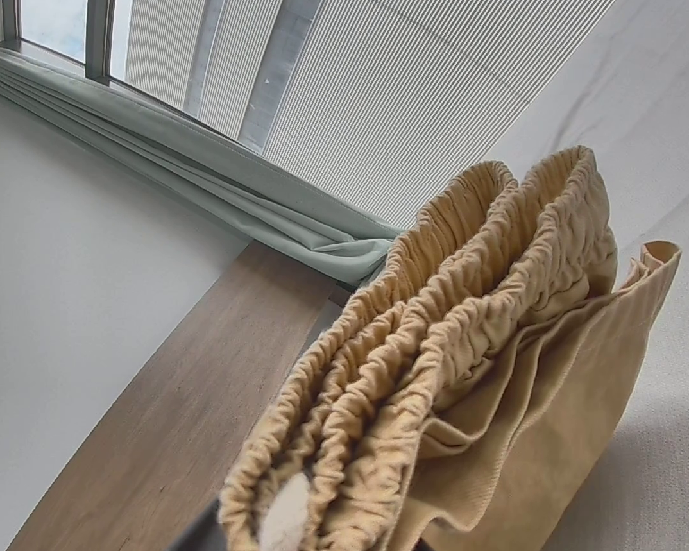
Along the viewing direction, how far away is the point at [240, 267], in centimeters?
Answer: about 121.8 cm
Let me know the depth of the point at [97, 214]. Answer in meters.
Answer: about 1.115 m
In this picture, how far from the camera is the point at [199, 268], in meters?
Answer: about 1.176 m
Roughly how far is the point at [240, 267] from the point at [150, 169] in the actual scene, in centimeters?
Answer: about 57.9 cm
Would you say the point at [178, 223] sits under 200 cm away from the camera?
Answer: yes
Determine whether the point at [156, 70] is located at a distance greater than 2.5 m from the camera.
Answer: no
